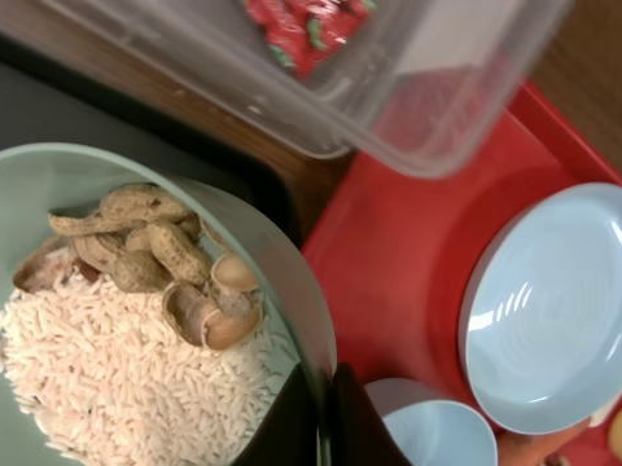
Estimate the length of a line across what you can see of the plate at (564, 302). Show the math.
Real size ≈ 18.2 cm
Edge pixels: (506, 427), (616, 187)
Apparent size = √((616 − 506)² + (427 − 187)²) = 264 px
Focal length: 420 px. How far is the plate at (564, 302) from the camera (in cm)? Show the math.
Distance from the camera = focal length × real size ÷ apparent size = 420 × 18.2 ÷ 264 = 29.0 cm
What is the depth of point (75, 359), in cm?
12.8
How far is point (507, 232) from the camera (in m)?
0.272
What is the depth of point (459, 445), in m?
0.270
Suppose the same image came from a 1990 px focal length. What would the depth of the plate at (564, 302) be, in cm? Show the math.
Distance from the camera = focal length × real size ÷ apparent size = 1990 × 18.2 ÷ 264 = 137.2 cm
